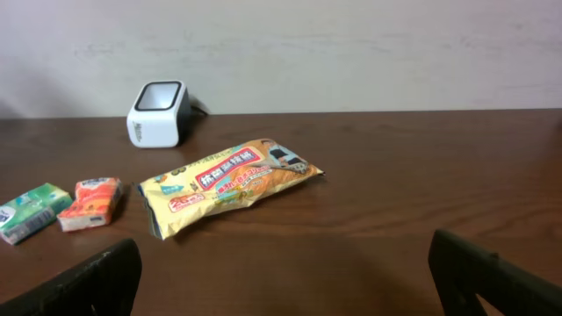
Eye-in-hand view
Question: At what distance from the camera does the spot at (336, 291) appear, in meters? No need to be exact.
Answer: Roughly 0.26 m.

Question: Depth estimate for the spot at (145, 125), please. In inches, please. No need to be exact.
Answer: Roughly 19 in.

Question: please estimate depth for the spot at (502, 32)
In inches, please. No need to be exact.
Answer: Roughly 20 in.

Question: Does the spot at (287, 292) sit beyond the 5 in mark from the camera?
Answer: Yes.

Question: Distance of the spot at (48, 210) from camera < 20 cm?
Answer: No.

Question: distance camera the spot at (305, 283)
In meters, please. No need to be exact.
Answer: Roughly 0.26 m.

